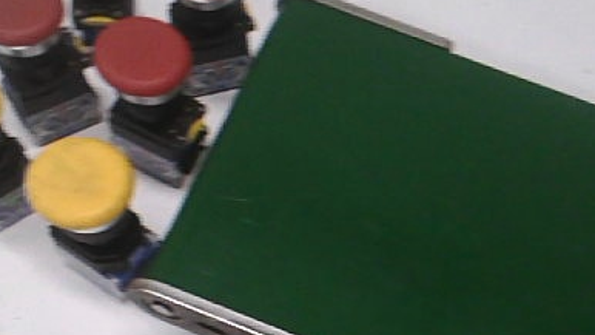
Distance of the yellow button located at (82, 179) from the lens?
A: 28 centimetres
B: 40 centimetres
A
In this image, is the yellow button located at (82, 179) narrower than 2 centimetres?
A: Yes
B: No
B
Any idea how far the red button located at (13, 5) is from the yellow button located at (82, 179)?
A: 18 centimetres
B: 6 centimetres
C: 9 centimetres
D: 12 centimetres
C
